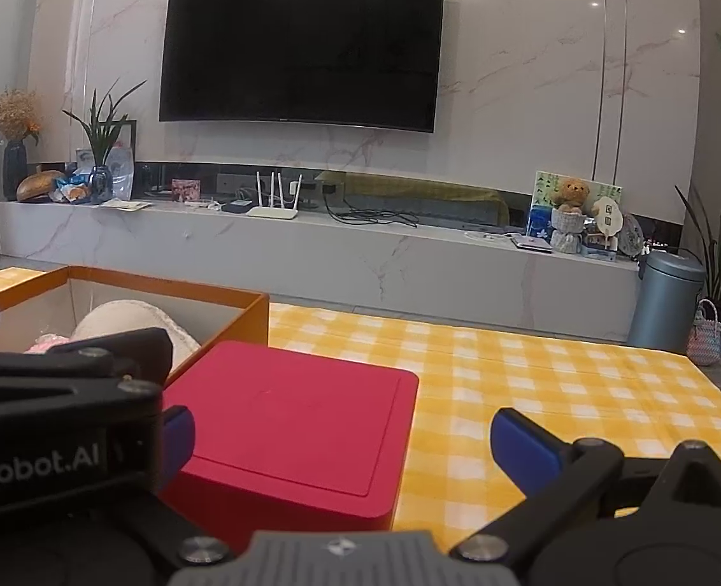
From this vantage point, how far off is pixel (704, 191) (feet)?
5.6 feet

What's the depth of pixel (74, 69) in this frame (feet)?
6.6 feet

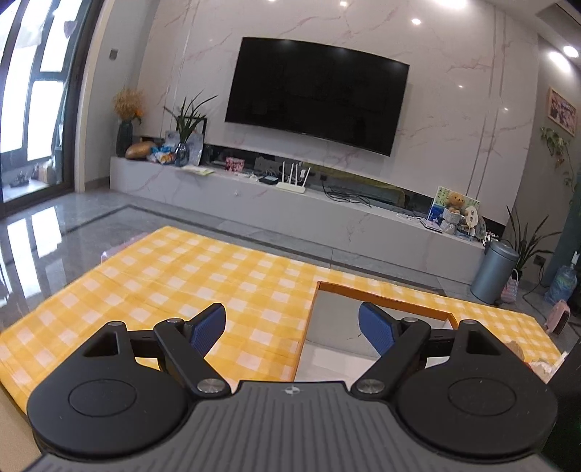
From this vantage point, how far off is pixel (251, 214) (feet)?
6.2 feet

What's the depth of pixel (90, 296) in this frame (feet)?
1.2 feet

